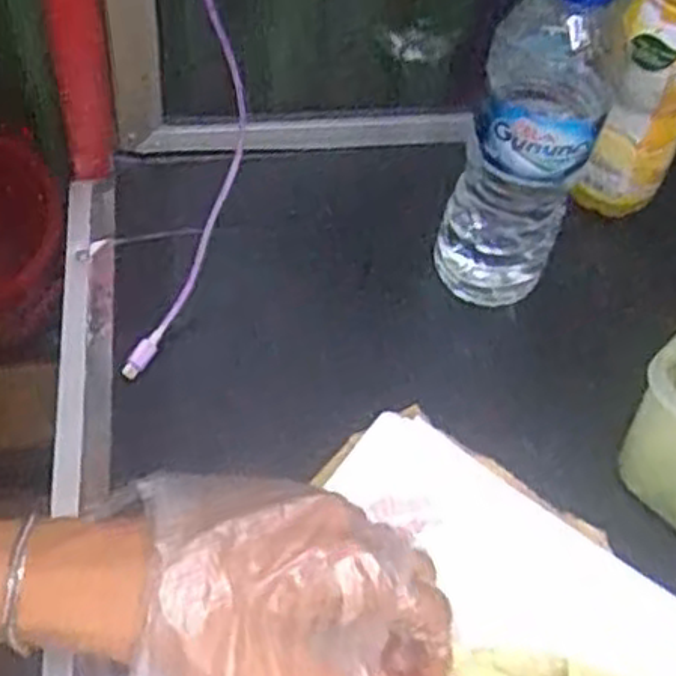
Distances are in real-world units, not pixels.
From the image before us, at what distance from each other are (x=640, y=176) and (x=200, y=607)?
16.41 inches

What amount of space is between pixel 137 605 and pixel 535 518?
246 mm

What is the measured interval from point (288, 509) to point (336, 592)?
3.8 cm

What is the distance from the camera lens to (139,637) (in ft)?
1.240

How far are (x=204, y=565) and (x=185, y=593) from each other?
13 millimetres

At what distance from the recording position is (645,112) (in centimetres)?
60.4

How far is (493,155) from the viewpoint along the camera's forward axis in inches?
20.54

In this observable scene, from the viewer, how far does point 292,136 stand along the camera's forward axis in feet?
2.210

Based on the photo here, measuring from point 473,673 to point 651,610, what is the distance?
10.3 cm

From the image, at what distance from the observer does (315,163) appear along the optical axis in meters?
0.665

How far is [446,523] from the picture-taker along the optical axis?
0.535 meters

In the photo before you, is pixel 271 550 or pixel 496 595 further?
pixel 496 595

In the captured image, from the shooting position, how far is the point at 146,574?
381 mm

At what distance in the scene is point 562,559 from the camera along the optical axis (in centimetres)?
53.0

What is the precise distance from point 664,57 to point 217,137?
0.286 meters

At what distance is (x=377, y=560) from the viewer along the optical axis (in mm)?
394

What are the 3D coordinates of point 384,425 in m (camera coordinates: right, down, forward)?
(0.026, 0.049, 0.561)

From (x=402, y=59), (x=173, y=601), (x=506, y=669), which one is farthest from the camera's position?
(x=402, y=59)

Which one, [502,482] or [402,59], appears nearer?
[502,482]

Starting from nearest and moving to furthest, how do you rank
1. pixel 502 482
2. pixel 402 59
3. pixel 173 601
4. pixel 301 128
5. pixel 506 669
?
pixel 173 601 → pixel 506 669 → pixel 502 482 → pixel 301 128 → pixel 402 59

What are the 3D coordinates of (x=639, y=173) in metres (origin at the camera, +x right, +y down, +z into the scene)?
(0.193, -0.106, 0.641)

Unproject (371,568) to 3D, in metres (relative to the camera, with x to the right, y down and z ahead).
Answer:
(0.012, 0.089, 0.392)
